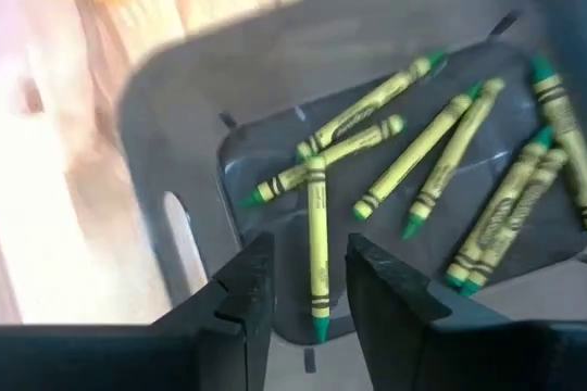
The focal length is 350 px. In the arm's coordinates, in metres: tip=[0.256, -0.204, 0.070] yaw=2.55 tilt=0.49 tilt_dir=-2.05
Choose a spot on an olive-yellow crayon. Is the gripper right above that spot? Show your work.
Olive-yellow crayon: pixel (477, 113)
Where the gripper would land: (314, 248)
Offset right in the image ≈ 0.085 m
Offset up in the image ≈ 0.068 m
Image right, in the arm's axes = (cos(yaw), sin(yaw)) = (cos(2.55), sin(2.55)) = (-0.830, 0.558)
Image up, in the arm's axes = (-sin(yaw), cos(yaw)) = (-0.558, -0.830)
Move = offset right × image right + offset up × image up = 0.085 × (-0.830, 0.558) + 0.068 × (-0.558, -0.830) = (-0.108, -0.009) m
Goal = tip + move = (0.256, -0.204) + (-0.108, -0.009) = (0.148, -0.213) m
Distance to move = √((-0.108)² + (-0.009)²) = 0.108 m
Lined up (within 0.02 m)? 0.108 ≥ 0.02, so no
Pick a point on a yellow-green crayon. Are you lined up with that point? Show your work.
Yellow-green crayon: pixel (552, 98)
Where the gripper would land: (314, 248)
Offset right in the image ≈ 0.123 m
Offset up in the image ≈ 0.075 m
Image right, in the arm's axes = (cos(yaw), sin(yaw)) = (cos(2.55), sin(2.55)) = (-0.830, 0.558)
Image up, in the arm's axes = (-sin(yaw), cos(yaw)) = (-0.558, -0.830)
Move = offset right × image right + offset up × image up = 0.123 × (-0.830, 0.558) + 0.075 × (-0.558, -0.830) = (-0.144, 0.006) m
Goal = tip + move = (0.256, -0.204) + (-0.144, 0.006) = (0.112, -0.198) m
Distance to move = √((-0.144)² + 0.006²) = 0.144 m
Lined up (within 0.02 m)? 0.144 ≥ 0.02, so no
